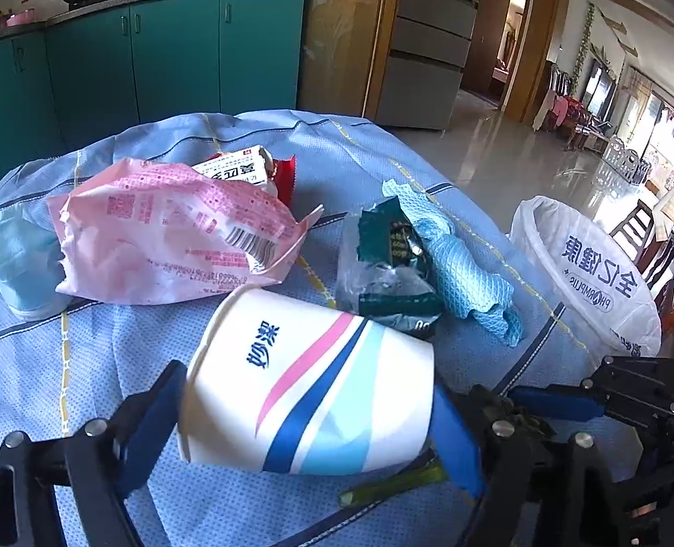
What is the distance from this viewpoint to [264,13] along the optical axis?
113.3 cm

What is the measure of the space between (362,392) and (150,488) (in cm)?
10.1

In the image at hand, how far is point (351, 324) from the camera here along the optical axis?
0.388 ft

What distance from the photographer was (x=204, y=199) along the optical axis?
114mm

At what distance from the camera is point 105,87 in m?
1.006

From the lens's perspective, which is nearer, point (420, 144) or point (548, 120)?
point (420, 144)

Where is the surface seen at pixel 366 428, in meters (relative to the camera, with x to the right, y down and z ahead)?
(0.011, 0.050, 0.094)

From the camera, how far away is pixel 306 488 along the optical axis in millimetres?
112

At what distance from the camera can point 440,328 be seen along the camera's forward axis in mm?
185

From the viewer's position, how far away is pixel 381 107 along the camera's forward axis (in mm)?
1654

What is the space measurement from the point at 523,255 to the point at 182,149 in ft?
1.125

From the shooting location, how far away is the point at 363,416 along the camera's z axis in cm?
9.5

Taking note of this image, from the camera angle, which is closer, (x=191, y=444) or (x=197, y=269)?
(x=191, y=444)

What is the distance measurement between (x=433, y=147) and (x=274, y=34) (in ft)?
3.693

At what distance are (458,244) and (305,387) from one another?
0.461ft

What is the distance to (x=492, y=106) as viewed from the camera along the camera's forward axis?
3.503m

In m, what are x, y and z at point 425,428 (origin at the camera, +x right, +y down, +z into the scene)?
(0.031, 0.052, 0.096)

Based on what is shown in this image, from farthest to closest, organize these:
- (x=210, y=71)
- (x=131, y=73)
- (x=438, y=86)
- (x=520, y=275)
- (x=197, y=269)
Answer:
(x=438, y=86), (x=210, y=71), (x=131, y=73), (x=520, y=275), (x=197, y=269)

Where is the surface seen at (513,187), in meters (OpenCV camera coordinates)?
(1.093, -0.523, 1.682)

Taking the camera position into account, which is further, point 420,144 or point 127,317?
point 420,144

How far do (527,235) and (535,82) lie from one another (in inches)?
166.16

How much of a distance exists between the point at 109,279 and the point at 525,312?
10.54 inches

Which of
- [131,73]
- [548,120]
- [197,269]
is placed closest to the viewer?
[197,269]
